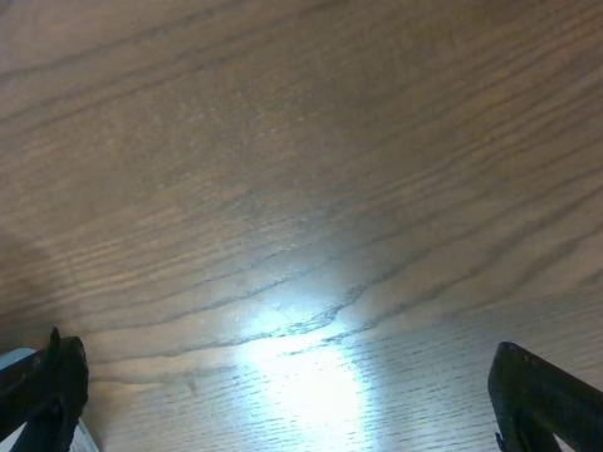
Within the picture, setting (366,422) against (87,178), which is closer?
(87,178)

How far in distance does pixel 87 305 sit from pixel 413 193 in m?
0.233

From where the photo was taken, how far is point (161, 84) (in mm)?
237

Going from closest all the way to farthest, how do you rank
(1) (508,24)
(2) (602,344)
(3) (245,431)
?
1. (1) (508,24)
2. (2) (602,344)
3. (3) (245,431)

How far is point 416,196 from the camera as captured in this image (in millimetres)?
237

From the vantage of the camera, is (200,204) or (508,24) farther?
(200,204)

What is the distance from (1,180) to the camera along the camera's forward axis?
0.868 ft

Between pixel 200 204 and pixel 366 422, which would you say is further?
pixel 366 422

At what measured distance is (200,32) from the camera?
22.8cm

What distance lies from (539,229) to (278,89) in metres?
0.168

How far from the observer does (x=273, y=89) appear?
0.231m

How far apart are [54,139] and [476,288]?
0.912 feet

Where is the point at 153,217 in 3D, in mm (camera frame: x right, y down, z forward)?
(-95, -5, 259)

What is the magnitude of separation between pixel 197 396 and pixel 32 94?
229 millimetres

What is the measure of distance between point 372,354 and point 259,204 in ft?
0.398

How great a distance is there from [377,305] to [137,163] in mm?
174

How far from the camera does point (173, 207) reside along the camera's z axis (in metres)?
0.256

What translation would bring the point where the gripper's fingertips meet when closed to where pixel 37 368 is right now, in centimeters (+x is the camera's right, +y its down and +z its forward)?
(-4.7, -0.7, -1.9)

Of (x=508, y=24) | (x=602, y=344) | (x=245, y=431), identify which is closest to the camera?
(x=508, y=24)

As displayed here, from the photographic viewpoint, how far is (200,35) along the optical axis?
0.749 ft

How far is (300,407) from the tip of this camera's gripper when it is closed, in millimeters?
208

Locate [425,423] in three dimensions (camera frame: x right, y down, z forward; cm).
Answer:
(8.2, 13.2, 27.3)

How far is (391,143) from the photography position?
0.232m

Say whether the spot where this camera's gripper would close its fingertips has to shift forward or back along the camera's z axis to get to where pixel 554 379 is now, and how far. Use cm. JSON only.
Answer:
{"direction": "back", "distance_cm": 1.8}

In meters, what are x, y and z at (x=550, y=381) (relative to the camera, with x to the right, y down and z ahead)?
(0.046, 0.029, 0.077)

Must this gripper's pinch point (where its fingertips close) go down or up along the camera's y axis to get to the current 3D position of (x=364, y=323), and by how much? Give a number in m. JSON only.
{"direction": "down", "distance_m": 0.027}

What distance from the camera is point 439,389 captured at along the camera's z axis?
0.873ft
